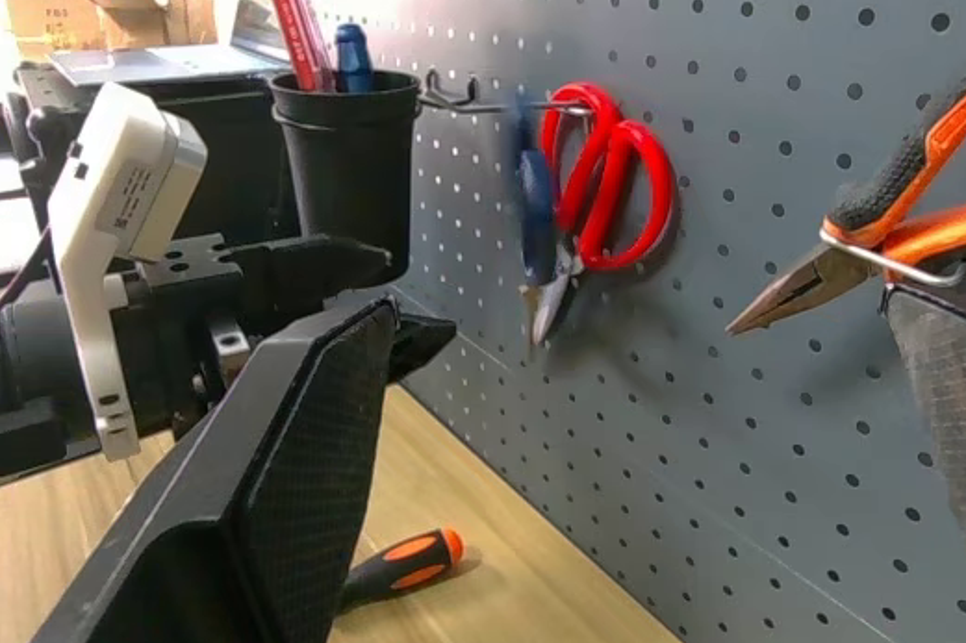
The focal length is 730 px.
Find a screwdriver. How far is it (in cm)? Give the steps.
Pixel: (419, 558)
Opposite edges: (387, 546), (405, 589)
Apparent size = √((405 − 387)² + (589 − 546)²) = 47 px
True size ≈ 2.6 cm
Distance = focal length × true size / apparent size = 730 × 2.6 / 47 = 40.4 cm
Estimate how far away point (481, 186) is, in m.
0.441
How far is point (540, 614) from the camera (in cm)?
40.4
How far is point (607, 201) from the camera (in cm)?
33.8
